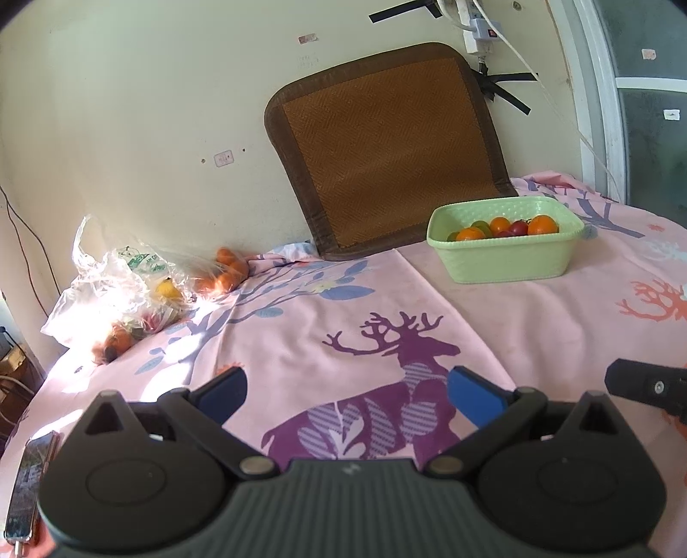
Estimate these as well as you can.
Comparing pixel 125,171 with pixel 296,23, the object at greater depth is pixel 125,171.
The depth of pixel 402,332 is twenty-eight centimetres.
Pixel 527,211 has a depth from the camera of thirty-eight centimetres.
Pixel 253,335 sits thirty-four centimetres from the camera.
